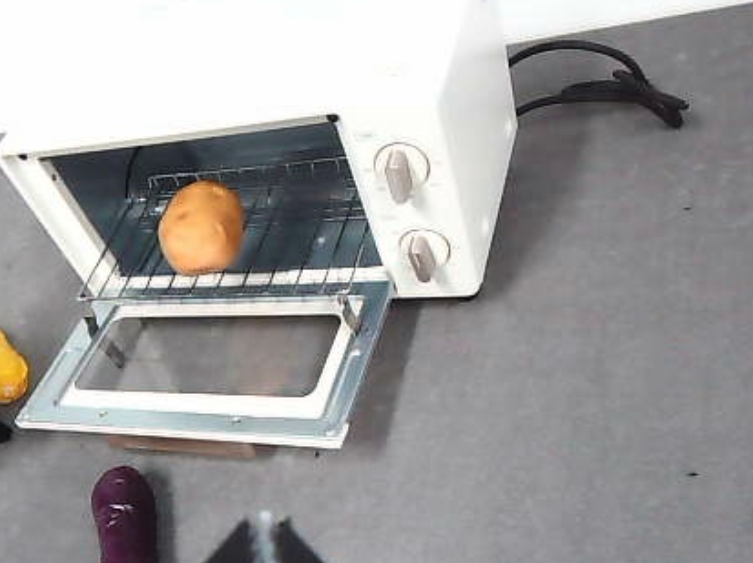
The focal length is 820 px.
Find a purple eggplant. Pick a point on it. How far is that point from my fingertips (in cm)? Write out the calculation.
Where the fingertips would meet: pixel (269, 538), depth: about 13.4 cm
Purple eggplant: pixel (124, 529), depth: about 58.7 cm
Ahead = object depth - fingertip depth = 58.7 - 13.4 = 45.3 cm
Right of the fingertips: about -10.3 cm
Down from the fingertips: about 8.1 cm
Distance = sqrt(ahead^2 + right^2 + down^2) = sqrt(45.3^2 + (-10.3)^2 + 8.1^2) = 47.2 cm
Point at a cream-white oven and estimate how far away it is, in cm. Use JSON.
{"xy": [292, 35], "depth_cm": 59.9}
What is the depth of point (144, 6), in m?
0.72
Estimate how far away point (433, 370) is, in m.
0.63
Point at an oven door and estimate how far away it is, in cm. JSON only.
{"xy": [217, 372], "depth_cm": 70.6}
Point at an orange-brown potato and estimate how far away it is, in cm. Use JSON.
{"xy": [203, 225], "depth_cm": 63.4}
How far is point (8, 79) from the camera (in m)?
1.03
